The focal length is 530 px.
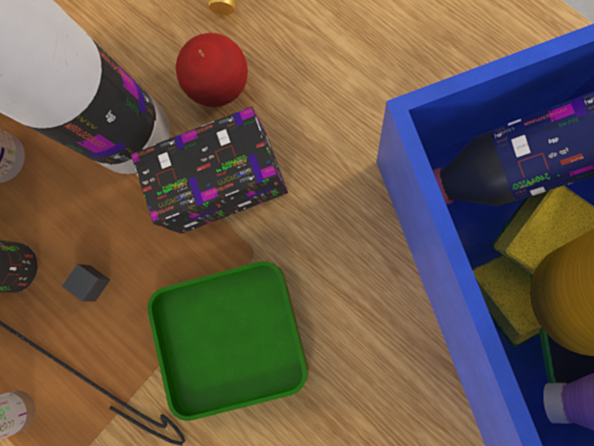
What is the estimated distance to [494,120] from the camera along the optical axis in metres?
0.487

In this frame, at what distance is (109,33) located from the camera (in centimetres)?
59.0

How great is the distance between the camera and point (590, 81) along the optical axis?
46.0 cm

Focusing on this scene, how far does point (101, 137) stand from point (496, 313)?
37.2 centimetres

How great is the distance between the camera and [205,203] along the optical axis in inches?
18.45

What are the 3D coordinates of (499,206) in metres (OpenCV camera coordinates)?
(0.198, -0.016, 0.516)

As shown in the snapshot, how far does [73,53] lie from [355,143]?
0.914 ft

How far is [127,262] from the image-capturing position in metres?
0.551

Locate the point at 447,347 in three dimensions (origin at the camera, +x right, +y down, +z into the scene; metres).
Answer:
(0.145, 0.120, 0.506)

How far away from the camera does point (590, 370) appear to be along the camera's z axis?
431 millimetres

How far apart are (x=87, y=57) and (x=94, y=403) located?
0.340m

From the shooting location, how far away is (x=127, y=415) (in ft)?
1.729

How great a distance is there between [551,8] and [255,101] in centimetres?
31.8

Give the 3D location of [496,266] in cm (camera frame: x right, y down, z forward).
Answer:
(17.5, 3.9, 46.2)

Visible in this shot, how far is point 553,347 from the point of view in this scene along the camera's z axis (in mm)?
429

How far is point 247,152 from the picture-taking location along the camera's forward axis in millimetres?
470

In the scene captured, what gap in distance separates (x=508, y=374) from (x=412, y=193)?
0.470ft

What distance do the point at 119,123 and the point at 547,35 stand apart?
1.404ft
